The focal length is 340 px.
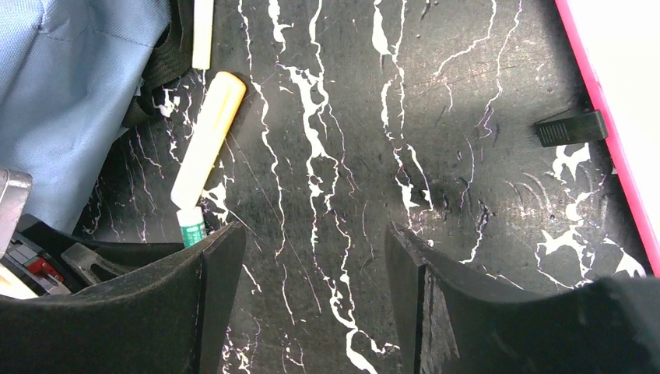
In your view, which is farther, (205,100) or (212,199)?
(212,199)

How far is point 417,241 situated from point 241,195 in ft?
0.605

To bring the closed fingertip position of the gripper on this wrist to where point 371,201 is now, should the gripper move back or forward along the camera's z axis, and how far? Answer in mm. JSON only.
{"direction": "forward", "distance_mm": 79}

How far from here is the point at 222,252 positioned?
0.117 metres

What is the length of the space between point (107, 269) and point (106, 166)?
0.175 meters

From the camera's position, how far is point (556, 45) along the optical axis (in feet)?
0.560

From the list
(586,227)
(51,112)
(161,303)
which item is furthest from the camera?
(51,112)

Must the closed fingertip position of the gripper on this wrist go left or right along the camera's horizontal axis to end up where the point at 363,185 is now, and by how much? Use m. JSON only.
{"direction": "right", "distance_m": 0.030}

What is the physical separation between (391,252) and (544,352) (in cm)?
8.8

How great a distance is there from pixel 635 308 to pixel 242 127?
0.814 ft

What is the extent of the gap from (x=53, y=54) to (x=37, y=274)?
128 mm

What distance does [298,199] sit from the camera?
250 millimetres

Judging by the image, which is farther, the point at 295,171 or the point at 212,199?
the point at 212,199

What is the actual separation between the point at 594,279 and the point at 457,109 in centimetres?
12.3

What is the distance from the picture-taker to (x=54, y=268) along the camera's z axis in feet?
0.609

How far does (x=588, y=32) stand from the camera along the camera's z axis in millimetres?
146

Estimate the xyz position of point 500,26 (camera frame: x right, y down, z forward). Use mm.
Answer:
(90, -87, 178)

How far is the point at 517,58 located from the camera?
178 millimetres

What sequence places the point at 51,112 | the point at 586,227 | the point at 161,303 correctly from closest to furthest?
the point at 161,303, the point at 586,227, the point at 51,112

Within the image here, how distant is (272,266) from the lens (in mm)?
274

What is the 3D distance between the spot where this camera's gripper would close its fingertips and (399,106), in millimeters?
103

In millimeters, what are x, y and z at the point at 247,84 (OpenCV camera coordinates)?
(-60, -77, 244)

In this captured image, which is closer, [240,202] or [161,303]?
[161,303]

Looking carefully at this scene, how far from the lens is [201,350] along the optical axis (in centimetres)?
9.8

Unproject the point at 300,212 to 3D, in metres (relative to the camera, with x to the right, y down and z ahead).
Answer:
(-0.022, 0.016, 0.251)

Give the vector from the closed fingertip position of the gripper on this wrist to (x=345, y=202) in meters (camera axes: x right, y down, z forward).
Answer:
(0.019, -0.009, 0.087)

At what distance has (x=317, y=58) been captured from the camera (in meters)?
0.219
